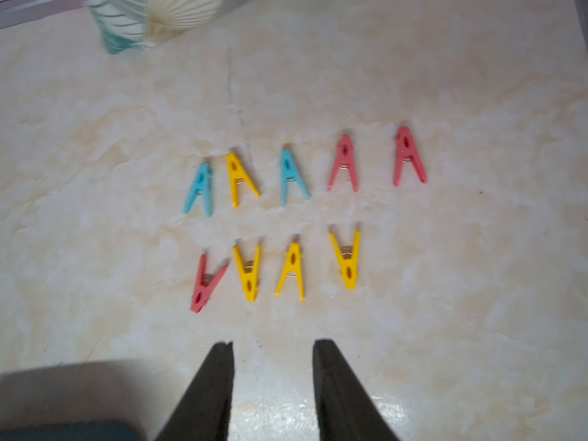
Input: Which would a vertical shutter slit moving right-to-left across the frame expose last, the blue clothespin at (290, 174) or the red clothespin at (405, 143)?
Output: the blue clothespin
Input: If a laser dot intended for the blue clothespin at (290, 174) fell on the red clothespin at (405, 143), would the dot be off to the left or right of where it should be?
Output: right
Input: If pixel rows were numbered from the bottom of the photo upward, which of the yellow clothespin at (347, 255) or the red clothespin at (405, 143) would sit on a higher-numbered row?
Output: the red clothespin
